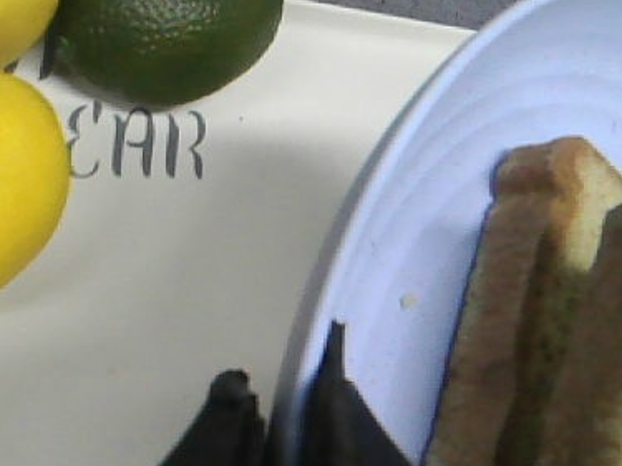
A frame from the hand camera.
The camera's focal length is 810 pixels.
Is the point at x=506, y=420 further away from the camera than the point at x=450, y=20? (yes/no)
No
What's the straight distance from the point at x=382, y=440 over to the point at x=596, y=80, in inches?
Approx. 5.3 in
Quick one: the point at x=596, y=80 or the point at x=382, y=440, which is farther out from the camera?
The point at x=596, y=80
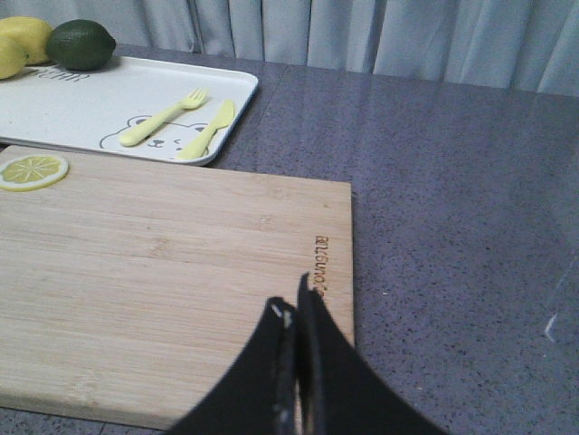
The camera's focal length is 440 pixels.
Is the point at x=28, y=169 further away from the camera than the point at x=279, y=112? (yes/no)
No
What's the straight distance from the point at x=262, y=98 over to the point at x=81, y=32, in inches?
Approx. 10.0 in
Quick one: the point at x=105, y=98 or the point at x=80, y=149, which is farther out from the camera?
The point at x=105, y=98
